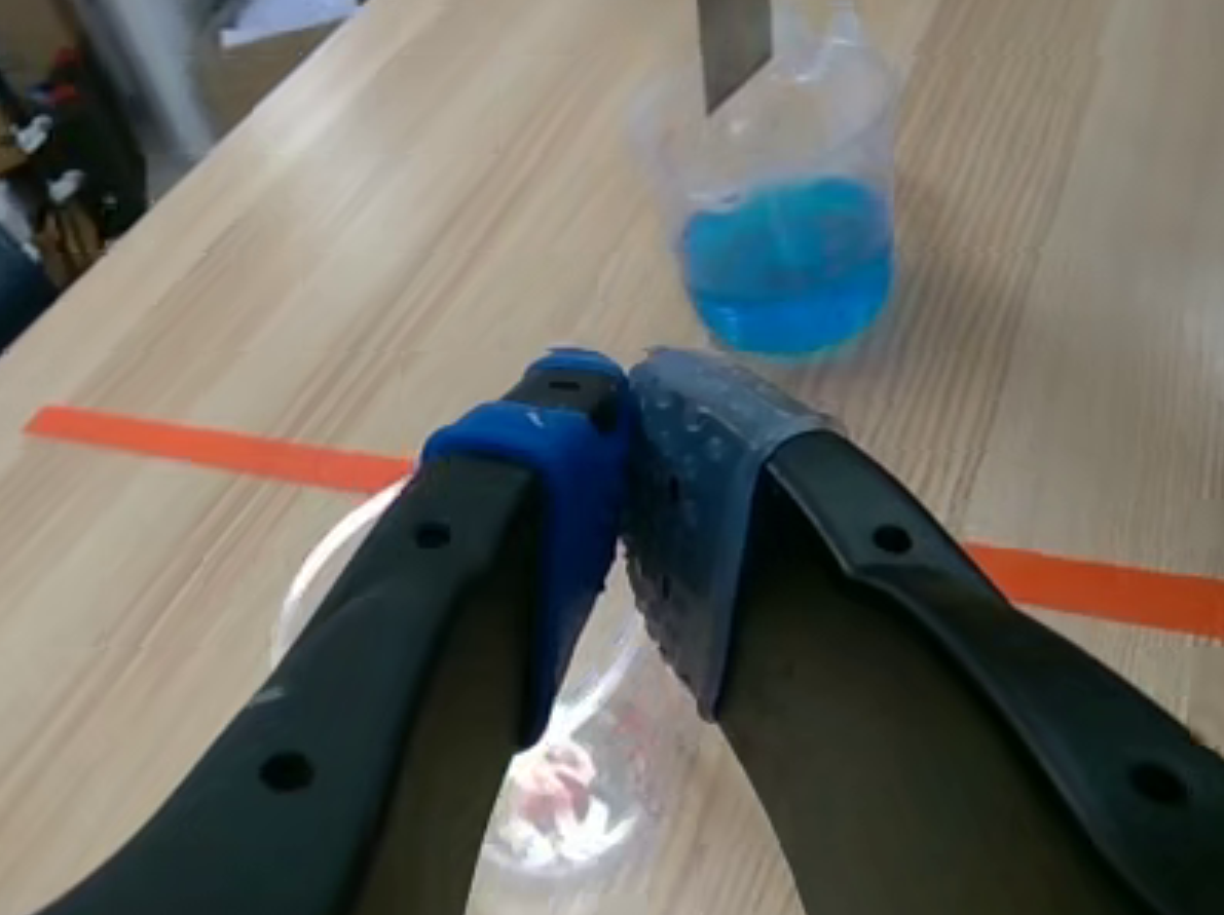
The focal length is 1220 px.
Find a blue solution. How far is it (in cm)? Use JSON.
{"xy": [790, 263], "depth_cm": 40.9}
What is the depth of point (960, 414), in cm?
40.2
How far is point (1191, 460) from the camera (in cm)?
36.1
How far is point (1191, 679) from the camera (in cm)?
30.9
